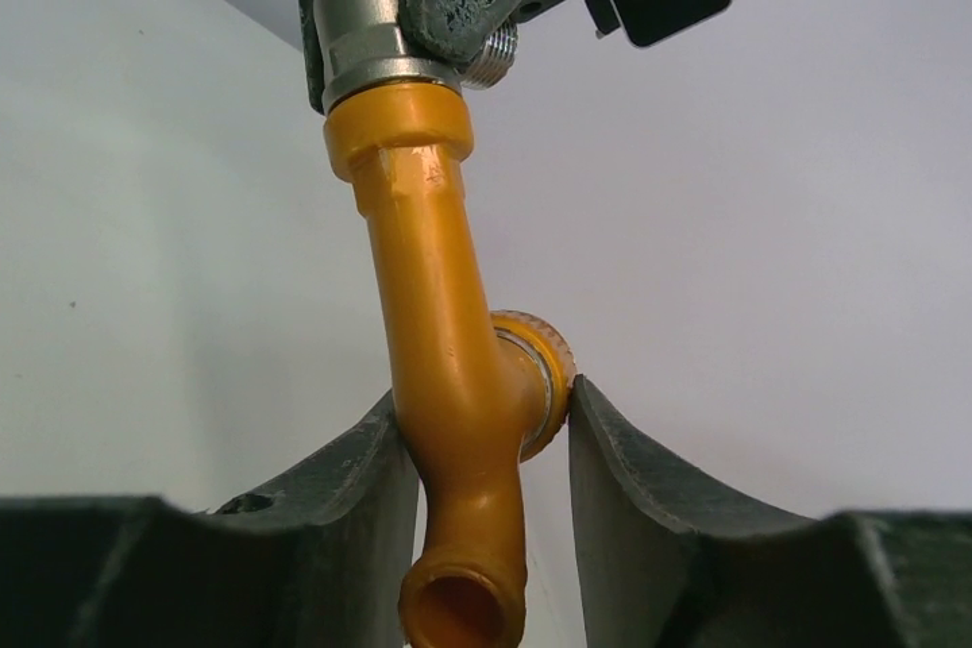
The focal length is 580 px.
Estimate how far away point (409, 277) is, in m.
0.107
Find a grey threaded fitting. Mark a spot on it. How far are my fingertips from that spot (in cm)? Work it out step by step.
Where the fingertips would meet: pixel (496, 390), depth ≈ 14.9 cm
Grey threaded fitting: pixel (492, 61), depth ≈ 12.4 cm
Forward = object depth - fingertip depth = 12.4 - 14.9 = -2.5 cm
Right of the fingertips ≈ -0.1 cm
Down from the fingertips ≈ -7.3 cm
Straight-line distance = √(forward² + right² + down²) = √((-2.5)² + (-0.1)² + (-7.3)²) = 7.7 cm
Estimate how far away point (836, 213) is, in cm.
63.1
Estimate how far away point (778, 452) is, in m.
0.640
